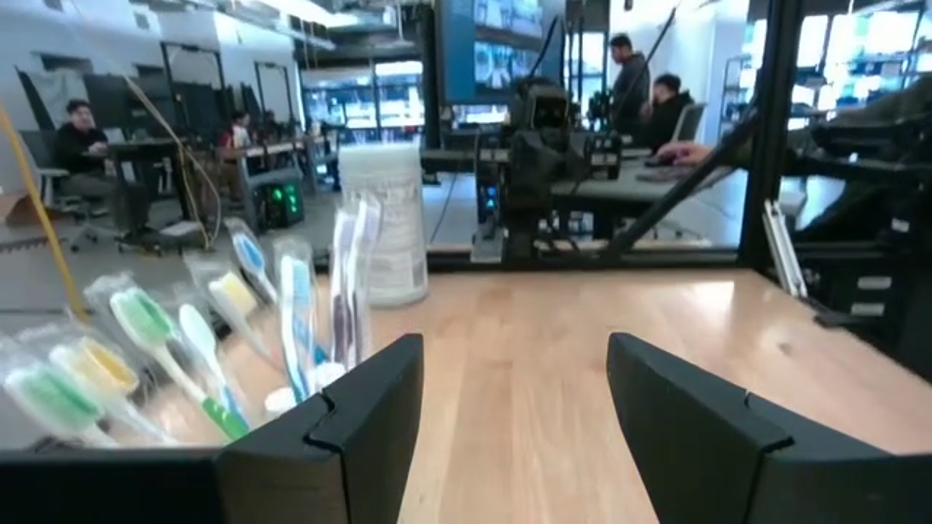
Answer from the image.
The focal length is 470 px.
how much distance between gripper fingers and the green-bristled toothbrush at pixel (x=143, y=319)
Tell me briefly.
203 mm away.

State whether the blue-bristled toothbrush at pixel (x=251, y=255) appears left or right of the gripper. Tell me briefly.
Hmm, left.

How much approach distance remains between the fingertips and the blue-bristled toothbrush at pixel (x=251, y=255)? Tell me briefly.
About 206 mm.

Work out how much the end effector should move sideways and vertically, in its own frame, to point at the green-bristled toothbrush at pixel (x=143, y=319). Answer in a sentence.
Move 168 mm to the left and 45 mm down.

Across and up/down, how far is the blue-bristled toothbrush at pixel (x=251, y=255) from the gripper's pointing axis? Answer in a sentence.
The alignment correction needed for the blue-bristled toothbrush at pixel (x=251, y=255) in the gripper's frame is 160 mm to the left and 47 mm down.

